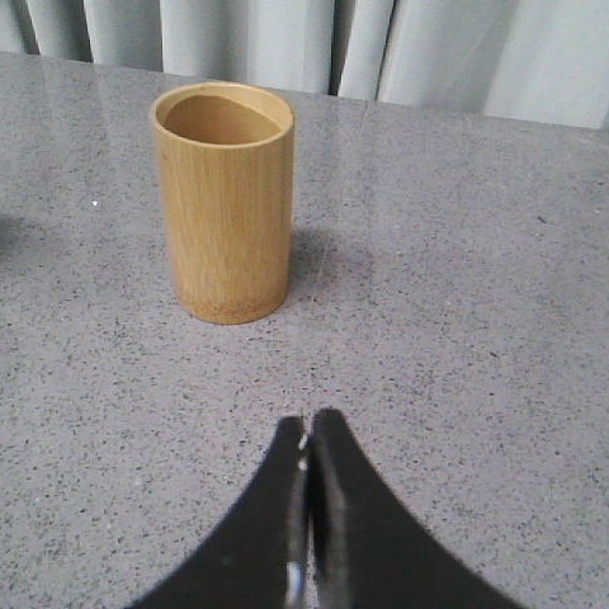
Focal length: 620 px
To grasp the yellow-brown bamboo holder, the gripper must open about 74mm.
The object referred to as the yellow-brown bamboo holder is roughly 148mm long.
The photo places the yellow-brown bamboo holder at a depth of 395mm.
